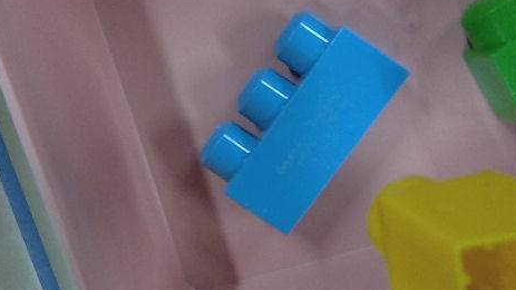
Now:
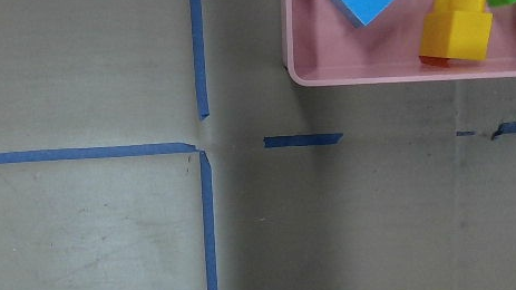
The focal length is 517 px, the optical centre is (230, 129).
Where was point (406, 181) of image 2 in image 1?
out of view
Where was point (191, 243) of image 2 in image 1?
out of view
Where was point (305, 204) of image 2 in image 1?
out of view
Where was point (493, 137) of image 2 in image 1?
out of view
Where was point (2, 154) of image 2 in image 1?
out of view
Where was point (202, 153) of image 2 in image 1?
out of view
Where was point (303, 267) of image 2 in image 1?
out of view
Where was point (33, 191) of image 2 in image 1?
out of view
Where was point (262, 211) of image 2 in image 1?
out of view
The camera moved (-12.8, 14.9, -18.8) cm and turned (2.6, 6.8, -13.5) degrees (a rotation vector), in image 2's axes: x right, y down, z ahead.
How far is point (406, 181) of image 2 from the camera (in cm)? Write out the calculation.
Match in image 1: out of view, so can't triangulate
Depth by eye: about 49.3 cm
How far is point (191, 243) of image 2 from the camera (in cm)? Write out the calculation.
Match in image 1: out of view, so can't triangulate
Depth by eye: about 49.6 cm
